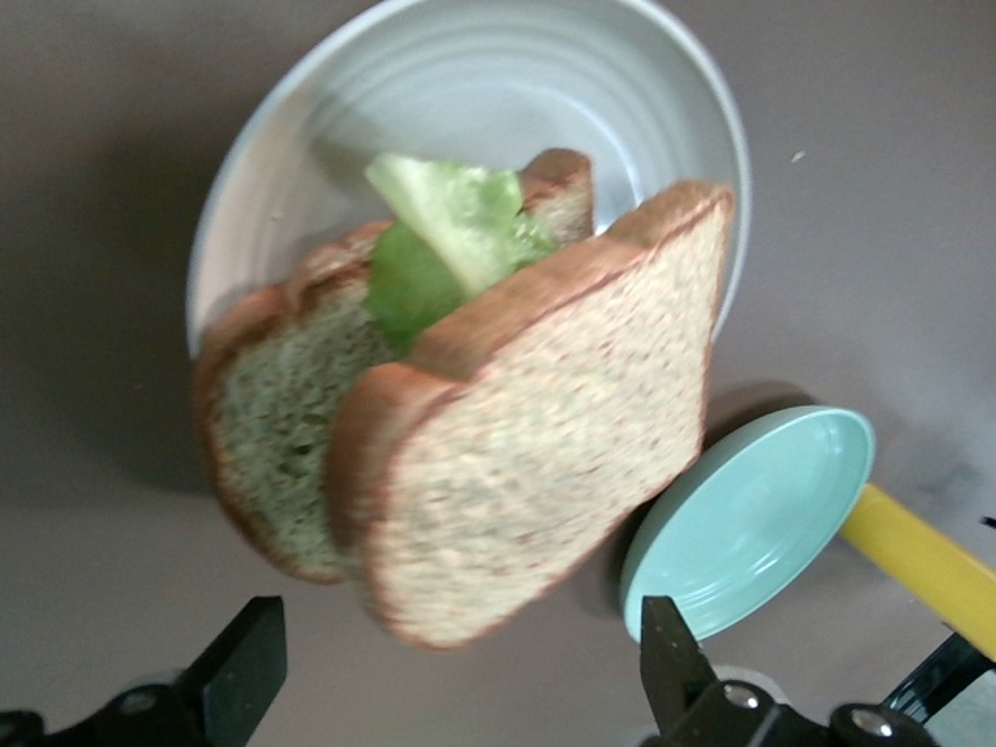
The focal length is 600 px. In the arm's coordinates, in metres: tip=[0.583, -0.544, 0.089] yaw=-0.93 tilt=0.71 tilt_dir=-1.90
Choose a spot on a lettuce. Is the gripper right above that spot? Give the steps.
Lettuce: at (461, 234)
Spot straight below the gripper: (465, 607)
Error right in the image: about 0.021 m
Error up in the image: about 0.088 m
Image right, in the arm's axes = (cos(yaw), sin(yaw)) = (cos(-0.93), sin(-0.93)) = (0.598, -0.802)
Image up, in the arm's axes = (-sin(yaw), cos(yaw)) = (0.802, 0.598)
Move = error right * image right + error up * image up = 0.021 * (0.598, -0.802) + 0.088 * (0.802, 0.598) = (0.083, 0.036) m
Goal = tip + move = (0.583, -0.544) + (0.083, 0.036) = (0.666, -0.508) m
Length of the move = sqrt(0.083^2 + 0.036^2) = 0.090 m
Lined up (within 0.02 m)? 0.090 >= 0.02, so no
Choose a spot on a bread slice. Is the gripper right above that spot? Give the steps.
Bread slice: at (540, 411)
Spot straight below the gripper: (465, 607)
Error right in the image: about 0.021 m
Error up in the image: about 0.063 m
Image right, in the arm's axes = (cos(yaw), sin(yaw)) = (cos(-0.93), sin(-0.93)) = (0.598, -0.802)
Image up, in the arm's axes = (-sin(yaw), cos(yaw)) = (0.802, 0.598)
Move = error right * image right + error up * image up = 0.021 * (0.598, -0.802) + 0.063 * (0.802, 0.598) = (0.063, 0.021) m
Goal = tip + move = (0.583, -0.544) + (0.063, 0.021) = (0.646, -0.523) m
Length of the move = sqrt(0.063^2 + 0.021^2) = 0.066 m
Lined up (within 0.02 m)? 0.066 >= 0.02, so no
